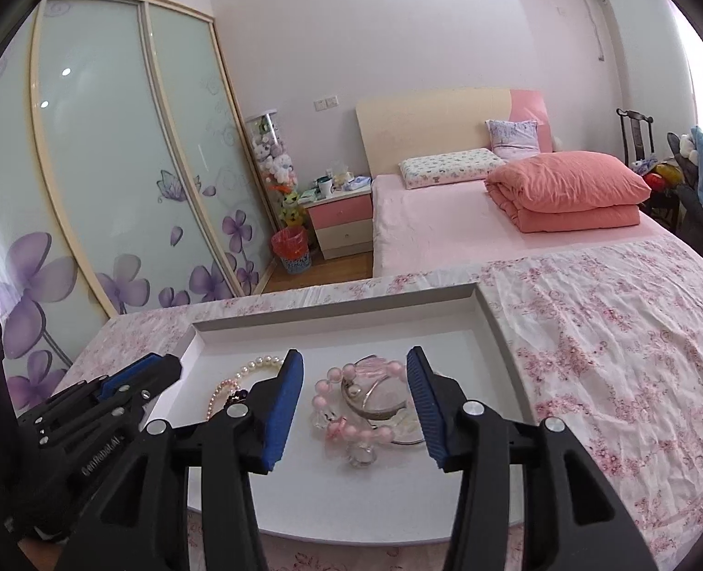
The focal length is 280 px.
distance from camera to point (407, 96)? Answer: ~1.635 meters.
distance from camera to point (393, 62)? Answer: ~1.541 meters.
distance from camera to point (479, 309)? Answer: ~0.235 meters.
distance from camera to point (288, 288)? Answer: ~1.897 meters.
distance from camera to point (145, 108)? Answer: ~0.927 meters.
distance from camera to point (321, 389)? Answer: ~0.213 meters.
